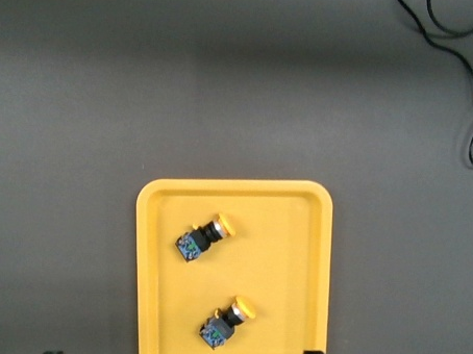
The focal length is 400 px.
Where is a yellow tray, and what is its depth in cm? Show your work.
Pixel: (275, 262)
Edge pixels: (139, 294), (327, 296)
Span in pixels = √((327 − 139)² + (296 − 294)²) = 188 px
Real span ≈ 26.3 cm
Depth = focal length × real span / span in pixels = 400 × 26.3 / 188 = 56.0 cm
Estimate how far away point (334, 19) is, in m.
0.540
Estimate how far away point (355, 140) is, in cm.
55.8
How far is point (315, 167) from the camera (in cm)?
56.4
